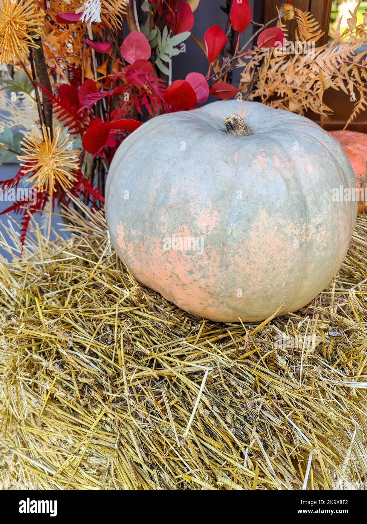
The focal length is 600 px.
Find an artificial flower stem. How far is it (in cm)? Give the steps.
Pixel: (36, 96)
Edges: (21, 60), (44, 138)
Apparent span = √((44 − 21)² + (138 − 60)²) = 81 px
Real span ≈ 15.2 cm
Depth = focal length × real span ÷ apparent span = 600 × 15.2 ÷ 81 = 112.6 cm
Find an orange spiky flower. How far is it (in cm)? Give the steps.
Pixel: (49, 160)
Edges: (33, 130), (65, 189)
Apparent span = √((65 − 33)² + (189 − 130)²) = 67 px
Real span ≈ 12.0 cm
Depth = focal length × real span ÷ apparent span = 600 × 12.0 ÷ 67 = 107.5 cm
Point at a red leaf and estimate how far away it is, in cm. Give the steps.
Pixel: (104, 131)
Edges: (82, 143), (135, 120)
Apparent span = √((135 − 82)² + (143 − 120)²) = 58 px
Real span ≈ 10.5 cm
Depth = focal length × real span ÷ apparent span = 600 × 10.5 ÷ 58 = 108.6 cm
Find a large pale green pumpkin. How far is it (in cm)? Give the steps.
Pixel: (231, 209)
Edges: (107, 195), (353, 224)
Apparent span = √((353 − 107)² + (224 − 195)²) = 248 px
Real span ≈ 37.8 cm
Depth = focal length × real span ÷ apparent span = 600 × 37.8 ÷ 248 = 91.5 cm
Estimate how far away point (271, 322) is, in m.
0.99
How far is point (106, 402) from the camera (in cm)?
86.2
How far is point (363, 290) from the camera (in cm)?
107.2
